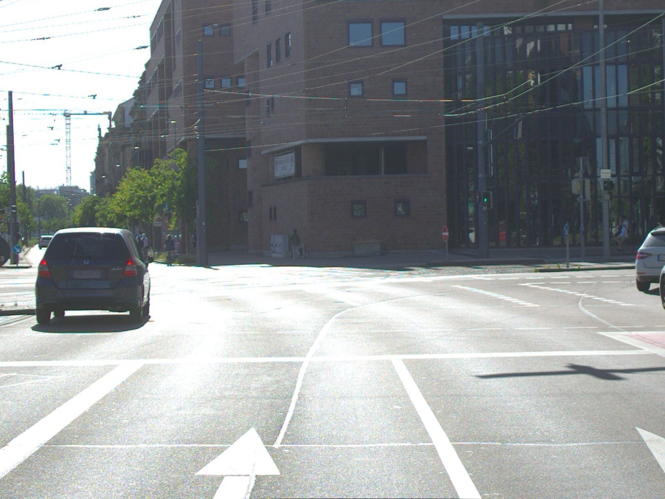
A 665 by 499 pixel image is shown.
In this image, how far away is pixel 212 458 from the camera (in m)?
9.35

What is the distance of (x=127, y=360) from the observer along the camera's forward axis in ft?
52.8

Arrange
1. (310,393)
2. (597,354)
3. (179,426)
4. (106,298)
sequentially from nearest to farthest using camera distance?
1. (179,426)
2. (310,393)
3. (597,354)
4. (106,298)

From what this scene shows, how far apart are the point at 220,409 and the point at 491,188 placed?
5978 centimetres

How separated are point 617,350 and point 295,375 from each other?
462cm

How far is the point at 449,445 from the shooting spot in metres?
9.83

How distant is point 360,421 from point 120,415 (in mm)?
1957

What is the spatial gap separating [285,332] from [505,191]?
51599mm

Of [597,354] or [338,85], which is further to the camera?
[338,85]

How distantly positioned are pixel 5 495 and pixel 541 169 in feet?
230

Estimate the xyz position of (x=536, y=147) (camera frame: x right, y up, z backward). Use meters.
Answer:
(11.13, 5.50, -77.33)

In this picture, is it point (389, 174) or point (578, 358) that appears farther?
point (389, 174)

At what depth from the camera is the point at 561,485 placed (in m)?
8.39

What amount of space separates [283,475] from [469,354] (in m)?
8.04

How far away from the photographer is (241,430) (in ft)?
34.8

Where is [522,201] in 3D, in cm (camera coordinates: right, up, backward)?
(1037, 261, -7749)

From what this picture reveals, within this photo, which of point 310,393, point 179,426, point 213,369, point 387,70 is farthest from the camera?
point 387,70

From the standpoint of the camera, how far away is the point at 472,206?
78.9 meters

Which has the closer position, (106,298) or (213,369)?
(213,369)

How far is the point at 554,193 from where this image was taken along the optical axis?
3017 inches

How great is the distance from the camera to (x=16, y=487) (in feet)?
27.2

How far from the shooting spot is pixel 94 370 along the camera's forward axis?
1503 centimetres

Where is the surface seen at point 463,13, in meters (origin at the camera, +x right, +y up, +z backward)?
(7.24, 12.93, -78.37)
